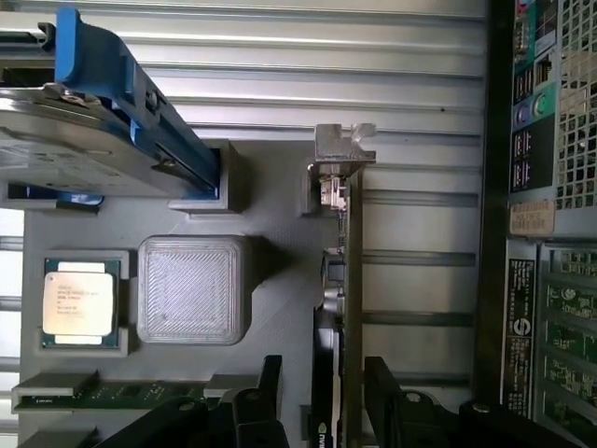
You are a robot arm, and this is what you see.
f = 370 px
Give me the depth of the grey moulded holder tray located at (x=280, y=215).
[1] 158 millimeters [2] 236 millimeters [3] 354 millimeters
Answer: 2
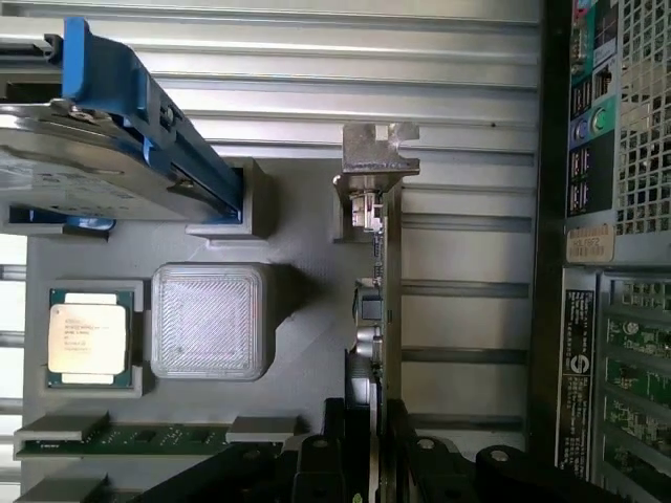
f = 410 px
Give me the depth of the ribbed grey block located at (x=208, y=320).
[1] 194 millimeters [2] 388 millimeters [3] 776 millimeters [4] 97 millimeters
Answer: 4
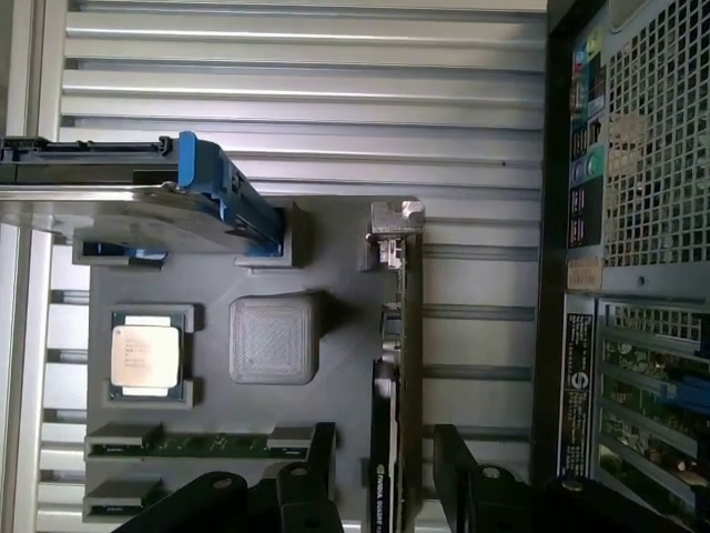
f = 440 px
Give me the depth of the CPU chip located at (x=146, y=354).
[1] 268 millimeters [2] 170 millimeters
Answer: 1
